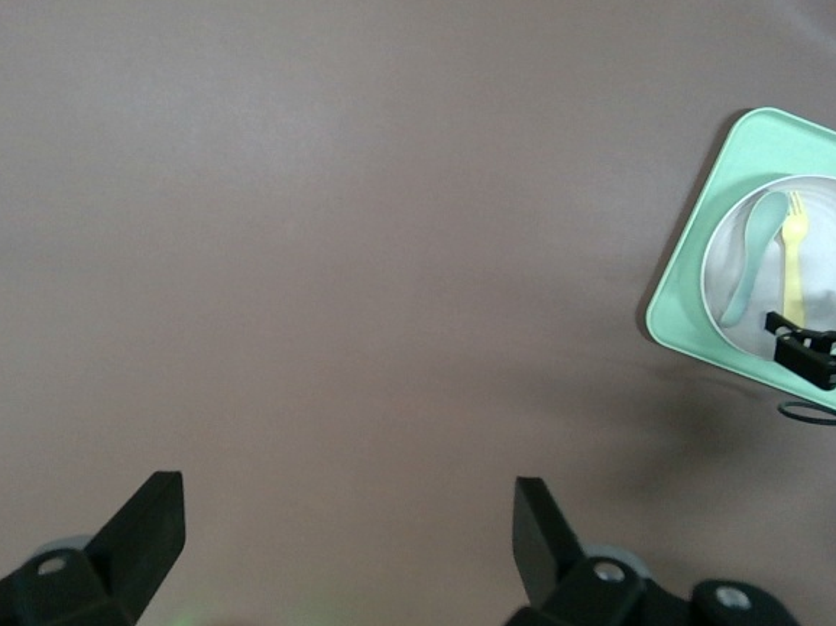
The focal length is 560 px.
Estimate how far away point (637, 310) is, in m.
0.618
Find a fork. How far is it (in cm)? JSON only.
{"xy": [796, 221], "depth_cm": 58.1}
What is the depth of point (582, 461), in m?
0.648
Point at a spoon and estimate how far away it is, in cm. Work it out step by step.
Pixel: (767, 214)
Opposite edges: (721, 324), (778, 191)
Apparent size = sqrt((778 - 721)**2 + (324 - 191)**2) = 145 px
Physical size ~ 14.9 cm
Depth = focal length * physical size / apparent size = 560 * 14.9 / 145 = 57.5 cm
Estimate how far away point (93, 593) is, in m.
0.096
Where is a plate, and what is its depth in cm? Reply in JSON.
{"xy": [822, 190], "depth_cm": 57.6}
